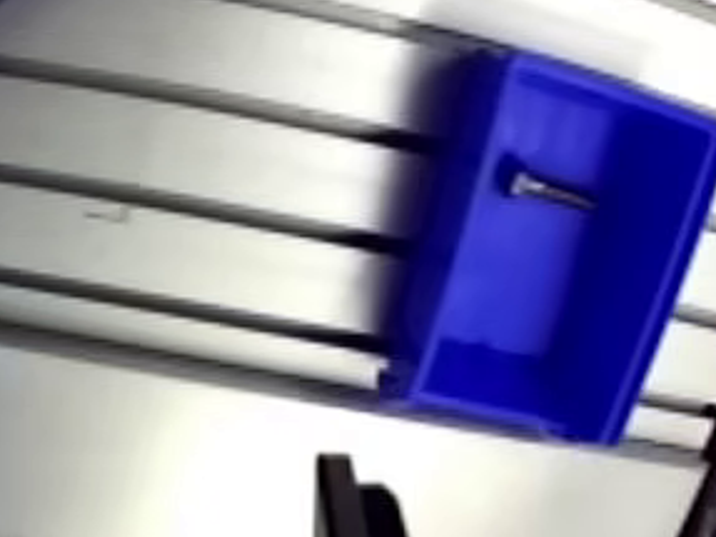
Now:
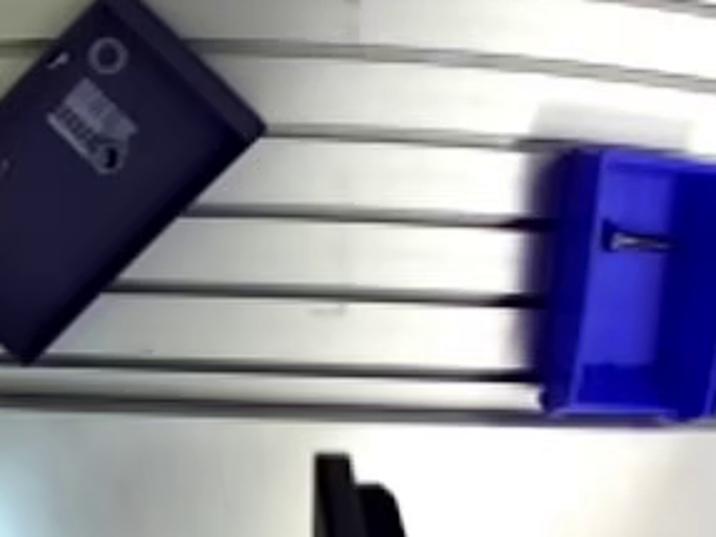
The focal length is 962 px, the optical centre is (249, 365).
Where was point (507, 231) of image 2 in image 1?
[370, 144]
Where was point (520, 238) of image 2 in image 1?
[386, 157]
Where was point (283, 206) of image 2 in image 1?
[65, 67]
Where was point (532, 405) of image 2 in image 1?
[369, 383]
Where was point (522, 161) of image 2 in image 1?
[405, 52]
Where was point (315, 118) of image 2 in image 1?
out of view
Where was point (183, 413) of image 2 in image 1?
out of view
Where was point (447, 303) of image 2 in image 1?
[272, 229]
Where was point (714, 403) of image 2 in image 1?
[620, 422]
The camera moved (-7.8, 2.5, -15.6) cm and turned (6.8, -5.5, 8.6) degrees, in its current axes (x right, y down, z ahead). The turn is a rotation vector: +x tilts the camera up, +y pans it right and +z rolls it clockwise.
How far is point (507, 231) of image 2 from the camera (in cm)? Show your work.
Match in image 1: (370, 144)
Lens distortion: too large to triangulate
Estimated depth: about 58.5 cm
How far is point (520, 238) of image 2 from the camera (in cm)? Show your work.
Match in image 1: (386, 157)
Lens distortion: too large to triangulate
Estimated depth: about 58.2 cm
